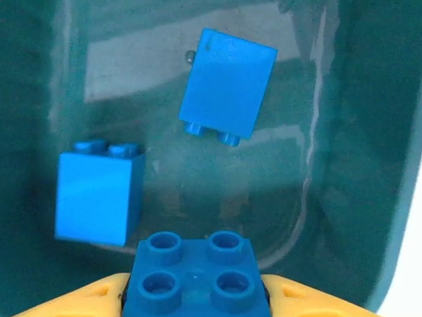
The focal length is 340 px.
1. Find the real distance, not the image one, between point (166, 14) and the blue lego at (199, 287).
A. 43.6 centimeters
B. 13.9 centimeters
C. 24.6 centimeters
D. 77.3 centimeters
B. 13.9 centimeters
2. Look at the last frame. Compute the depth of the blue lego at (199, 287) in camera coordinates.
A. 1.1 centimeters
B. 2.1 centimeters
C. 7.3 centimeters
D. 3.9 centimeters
C. 7.3 centimeters
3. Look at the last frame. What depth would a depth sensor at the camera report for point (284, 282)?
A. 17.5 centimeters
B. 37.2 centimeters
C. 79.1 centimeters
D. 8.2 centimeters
D. 8.2 centimeters
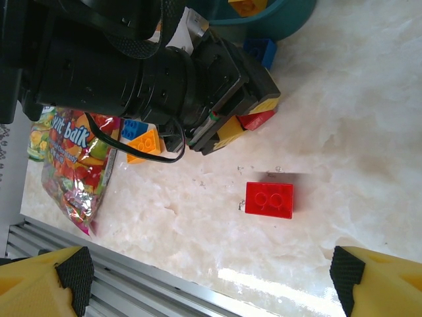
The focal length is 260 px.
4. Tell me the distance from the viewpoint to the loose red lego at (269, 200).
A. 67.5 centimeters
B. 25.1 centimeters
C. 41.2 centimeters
B. 25.1 centimeters
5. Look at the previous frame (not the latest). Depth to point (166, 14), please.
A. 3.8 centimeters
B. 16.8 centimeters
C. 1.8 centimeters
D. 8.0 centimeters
B. 16.8 centimeters
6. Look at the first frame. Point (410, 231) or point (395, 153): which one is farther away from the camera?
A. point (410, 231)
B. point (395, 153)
A. point (410, 231)
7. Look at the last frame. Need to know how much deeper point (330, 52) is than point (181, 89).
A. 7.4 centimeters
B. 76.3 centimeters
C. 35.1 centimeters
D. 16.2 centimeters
A. 7.4 centimeters
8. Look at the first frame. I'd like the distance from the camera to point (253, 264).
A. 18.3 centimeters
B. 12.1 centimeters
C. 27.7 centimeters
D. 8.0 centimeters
D. 8.0 centimeters
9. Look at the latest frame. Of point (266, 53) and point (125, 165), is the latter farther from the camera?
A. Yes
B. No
A. Yes
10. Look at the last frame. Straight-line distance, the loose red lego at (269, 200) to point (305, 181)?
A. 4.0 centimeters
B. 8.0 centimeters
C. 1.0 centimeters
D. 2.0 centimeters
A. 4.0 centimeters
